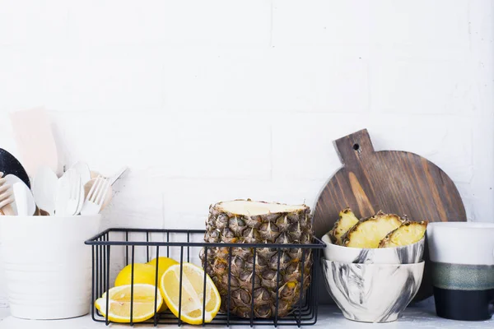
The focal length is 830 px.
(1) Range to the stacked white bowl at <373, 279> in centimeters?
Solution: 98.8
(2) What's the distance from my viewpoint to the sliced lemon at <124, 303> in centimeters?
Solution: 98.7
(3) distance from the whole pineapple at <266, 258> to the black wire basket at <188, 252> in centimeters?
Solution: 16.2
